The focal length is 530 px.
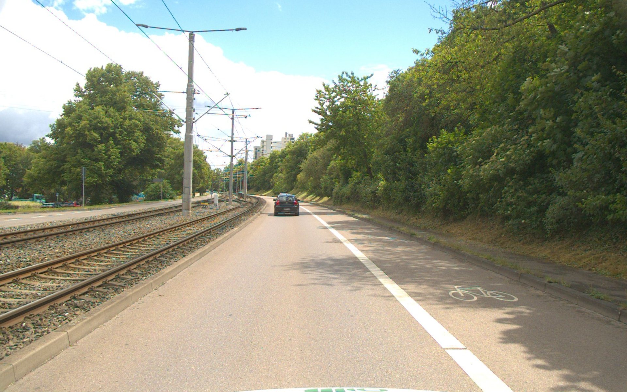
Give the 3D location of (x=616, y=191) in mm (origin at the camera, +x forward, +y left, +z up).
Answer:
(10414, -5879, 25)

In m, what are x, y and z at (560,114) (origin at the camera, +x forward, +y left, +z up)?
(12.99, -5.95, 1.85)

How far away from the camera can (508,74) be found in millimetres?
15837

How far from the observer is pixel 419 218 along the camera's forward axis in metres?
25.1

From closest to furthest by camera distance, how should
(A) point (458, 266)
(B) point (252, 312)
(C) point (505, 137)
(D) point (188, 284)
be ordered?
1. (B) point (252, 312)
2. (D) point (188, 284)
3. (A) point (458, 266)
4. (C) point (505, 137)

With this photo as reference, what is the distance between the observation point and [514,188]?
43.9 feet

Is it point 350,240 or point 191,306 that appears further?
point 350,240

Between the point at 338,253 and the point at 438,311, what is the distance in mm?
6758

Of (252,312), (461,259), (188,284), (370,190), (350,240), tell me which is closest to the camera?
(252,312)

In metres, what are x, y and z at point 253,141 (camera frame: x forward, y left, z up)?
(61.54, 7.58, 5.74)

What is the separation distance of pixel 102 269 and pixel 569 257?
32.1 feet

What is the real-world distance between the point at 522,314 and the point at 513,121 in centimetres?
941

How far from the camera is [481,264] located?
11835mm

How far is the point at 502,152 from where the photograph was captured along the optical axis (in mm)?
14055

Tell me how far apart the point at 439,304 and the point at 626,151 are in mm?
4838

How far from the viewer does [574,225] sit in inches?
465

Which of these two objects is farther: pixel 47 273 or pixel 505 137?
pixel 505 137

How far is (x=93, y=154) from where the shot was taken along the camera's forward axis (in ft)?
156

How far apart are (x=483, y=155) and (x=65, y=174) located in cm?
4228

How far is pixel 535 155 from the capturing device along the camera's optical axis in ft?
43.5

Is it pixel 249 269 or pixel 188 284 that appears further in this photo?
pixel 249 269

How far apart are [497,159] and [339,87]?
99.2ft

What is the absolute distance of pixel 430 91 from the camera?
23.9 m
